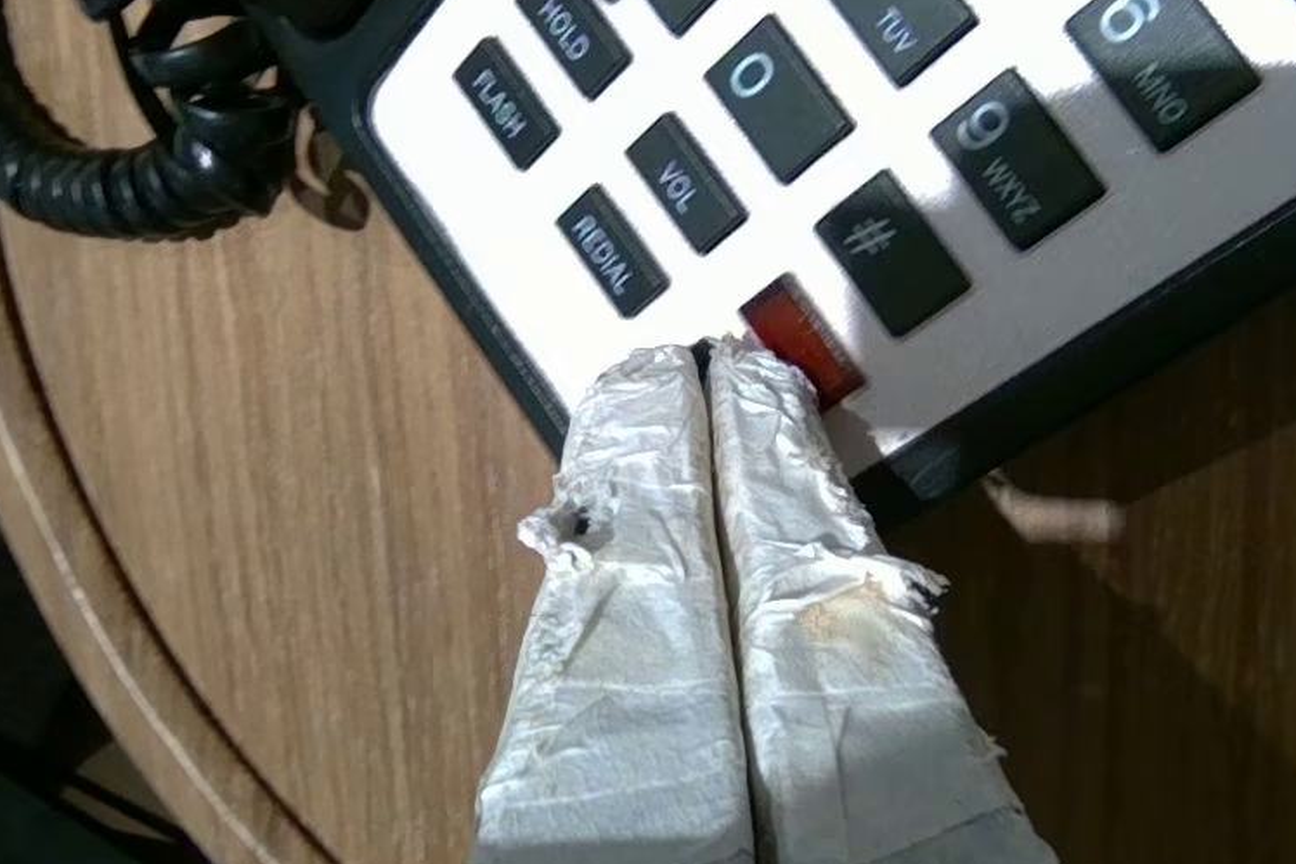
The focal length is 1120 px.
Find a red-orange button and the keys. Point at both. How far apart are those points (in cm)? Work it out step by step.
Red-orange button: at (804, 335), depth: about 12.8 cm
Keys: at (810, 83), depth: about 12.0 cm
Offset across the image: about 2.6 cm
Depth offset = 12.8 - 12.0 = 0.8 cm
Straight-line distance = sqrt(offset across the image^2 + depth offset^2) = sqrt(2.6^2 + 0.8^2) = 2.7 cm
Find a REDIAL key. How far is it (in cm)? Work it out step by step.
Pixel: (614, 250)
Opposite edges: (575, 201), (648, 304)
Apparent span = sqrt((648 - 575)^2 + (304 - 201)^2) = 126 px
Real span: about 1.6 cm
Depth = focal length * real span / apparent span = 1120 * 1.6 / 126 = 14.2 cm
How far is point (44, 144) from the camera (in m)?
0.20
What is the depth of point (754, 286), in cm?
13.0
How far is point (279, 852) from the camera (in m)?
0.22
